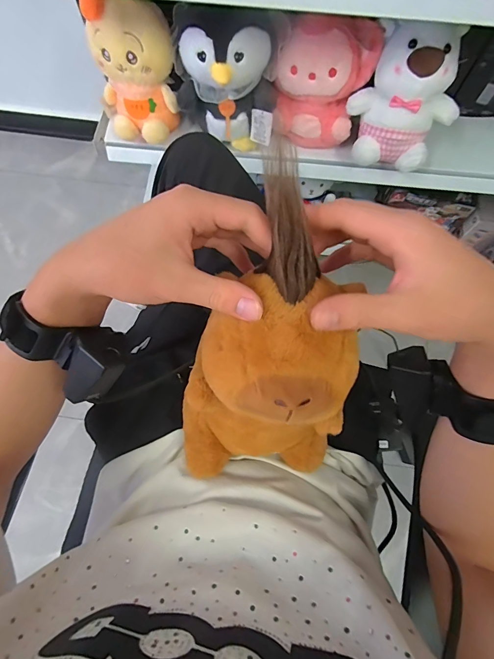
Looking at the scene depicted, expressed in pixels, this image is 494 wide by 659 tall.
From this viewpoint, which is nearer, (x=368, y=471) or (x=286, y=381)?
(x=286, y=381)

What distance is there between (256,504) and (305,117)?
0.681 m

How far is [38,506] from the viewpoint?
1.006m

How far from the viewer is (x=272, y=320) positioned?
217 mm

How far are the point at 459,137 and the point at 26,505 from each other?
1423 mm

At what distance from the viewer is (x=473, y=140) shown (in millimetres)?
788

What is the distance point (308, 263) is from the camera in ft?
0.751

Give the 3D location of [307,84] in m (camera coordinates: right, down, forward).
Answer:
(0.109, -0.445, 0.645)

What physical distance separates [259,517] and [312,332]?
19.9 cm

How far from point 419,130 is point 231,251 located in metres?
0.585

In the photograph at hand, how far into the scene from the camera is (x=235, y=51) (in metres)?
0.574

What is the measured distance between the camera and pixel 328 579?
27.7 cm

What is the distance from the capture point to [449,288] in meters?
0.206

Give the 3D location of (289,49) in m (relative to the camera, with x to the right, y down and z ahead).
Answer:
(0.074, -0.486, 0.617)

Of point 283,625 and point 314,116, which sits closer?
point 283,625

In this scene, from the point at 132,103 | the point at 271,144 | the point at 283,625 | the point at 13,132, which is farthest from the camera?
the point at 13,132

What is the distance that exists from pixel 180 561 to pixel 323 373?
222 millimetres

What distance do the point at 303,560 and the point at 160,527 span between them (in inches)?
5.20

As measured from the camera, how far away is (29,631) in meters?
0.262

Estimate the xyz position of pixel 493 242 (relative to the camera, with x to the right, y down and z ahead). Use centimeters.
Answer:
(72.7, -25.5, 104.8)

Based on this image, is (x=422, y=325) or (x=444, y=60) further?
(x=444, y=60)

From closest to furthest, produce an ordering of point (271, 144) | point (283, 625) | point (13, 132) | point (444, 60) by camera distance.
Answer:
1. point (283, 625)
2. point (444, 60)
3. point (271, 144)
4. point (13, 132)

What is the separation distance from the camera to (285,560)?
0.970 ft
